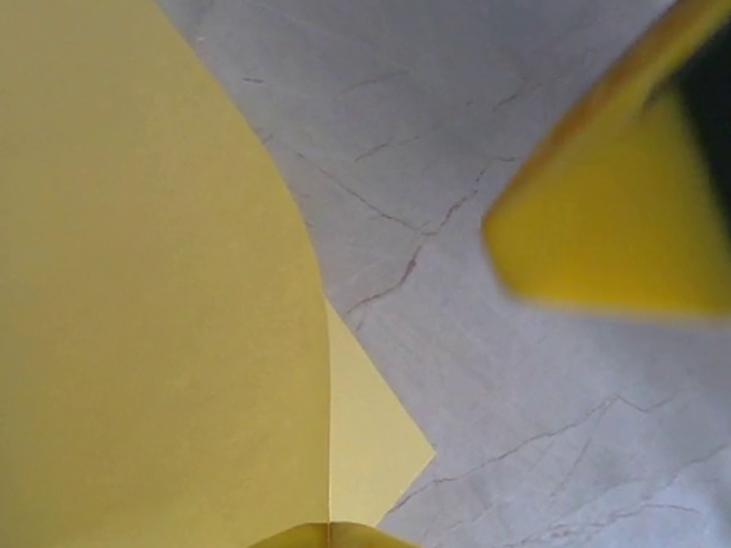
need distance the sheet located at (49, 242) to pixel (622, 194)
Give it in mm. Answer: roughly 104 mm
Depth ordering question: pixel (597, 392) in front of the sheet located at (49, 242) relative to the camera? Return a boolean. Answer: false
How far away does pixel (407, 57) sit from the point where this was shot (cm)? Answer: 18.7 cm from the camera.
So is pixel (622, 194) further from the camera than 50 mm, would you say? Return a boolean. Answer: true
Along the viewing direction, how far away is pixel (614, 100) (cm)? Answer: Close to 11.5 cm.
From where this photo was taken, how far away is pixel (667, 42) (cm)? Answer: Estimated at 11.7 cm.
